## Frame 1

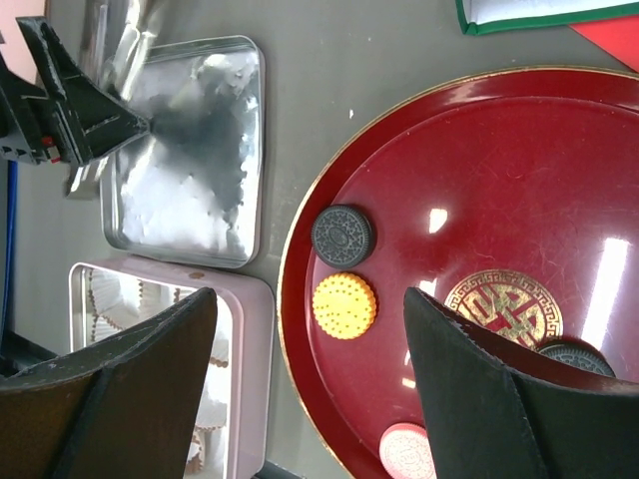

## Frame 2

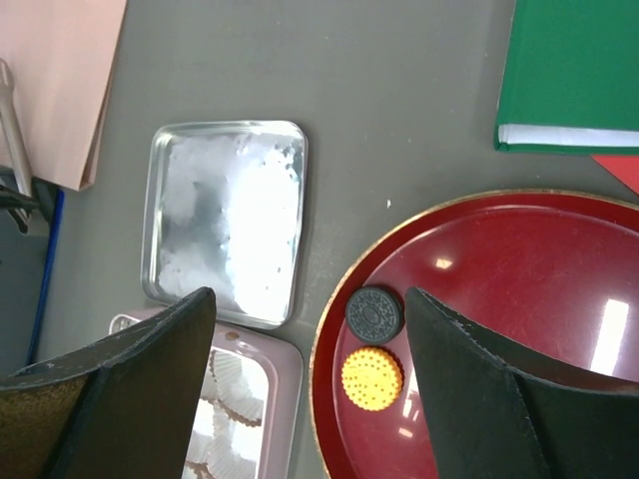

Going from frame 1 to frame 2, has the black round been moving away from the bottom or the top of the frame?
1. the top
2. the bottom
1
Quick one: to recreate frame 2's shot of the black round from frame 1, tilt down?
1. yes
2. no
2
